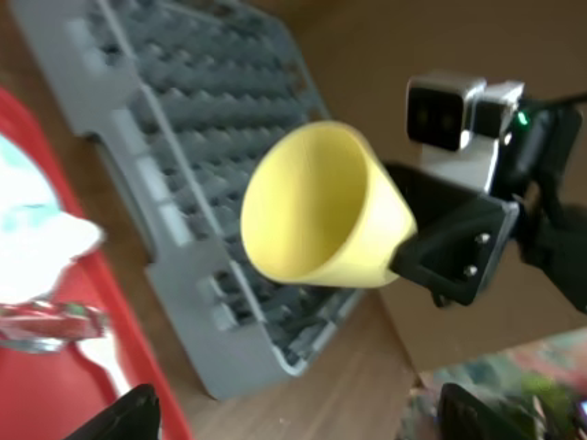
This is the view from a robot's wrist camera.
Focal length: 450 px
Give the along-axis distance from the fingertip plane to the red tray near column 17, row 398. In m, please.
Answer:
0.170
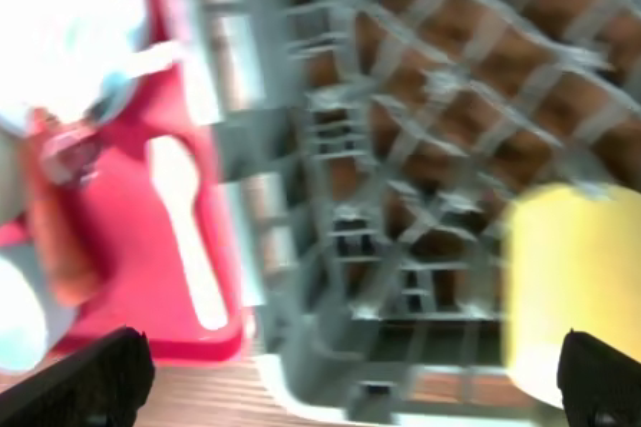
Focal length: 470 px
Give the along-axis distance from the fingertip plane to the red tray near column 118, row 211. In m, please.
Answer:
0.265
